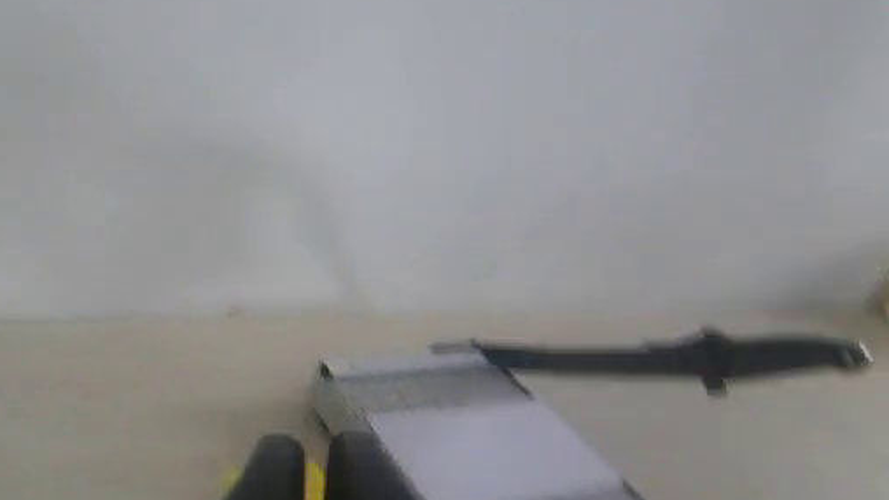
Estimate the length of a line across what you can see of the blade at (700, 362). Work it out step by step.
Physical size ≈ 27.7 cm
Edges: (489, 362), (870, 362)
Size in the image = 870 - 489 = 381 px
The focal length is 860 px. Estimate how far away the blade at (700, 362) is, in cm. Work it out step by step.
Depth = focal length * physical size / size in the image = 860 * 27.7 / 381 = 62.5 cm
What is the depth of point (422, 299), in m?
0.901
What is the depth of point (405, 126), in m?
0.758
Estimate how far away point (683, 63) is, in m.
0.840
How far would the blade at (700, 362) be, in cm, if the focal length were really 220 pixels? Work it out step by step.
Depth = focal length * physical size / size in the image = 220 * 27.7 / 381 = 16.0 cm
